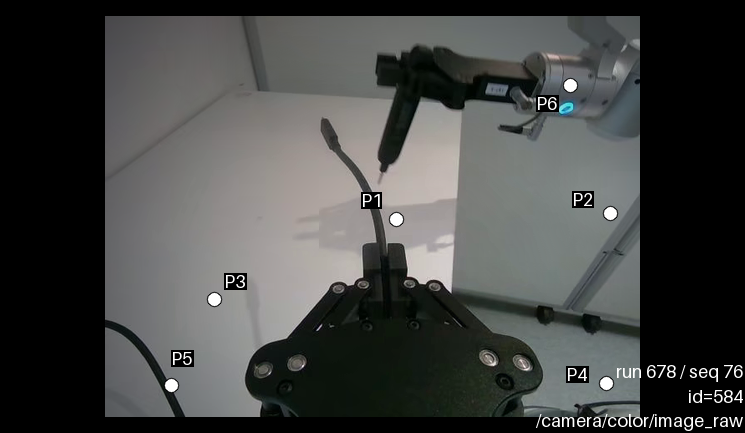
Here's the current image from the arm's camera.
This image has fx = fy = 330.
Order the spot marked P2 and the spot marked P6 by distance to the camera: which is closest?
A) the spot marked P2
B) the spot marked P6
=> B) the spot marked P6
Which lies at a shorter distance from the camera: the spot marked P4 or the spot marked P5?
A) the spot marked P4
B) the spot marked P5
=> B) the spot marked P5
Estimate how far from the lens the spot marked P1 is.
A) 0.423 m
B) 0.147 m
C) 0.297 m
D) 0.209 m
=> A) 0.423 m
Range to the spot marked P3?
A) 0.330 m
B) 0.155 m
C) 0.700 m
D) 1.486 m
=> A) 0.330 m
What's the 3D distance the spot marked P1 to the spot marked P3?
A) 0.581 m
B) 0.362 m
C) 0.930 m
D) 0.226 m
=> D) 0.226 m
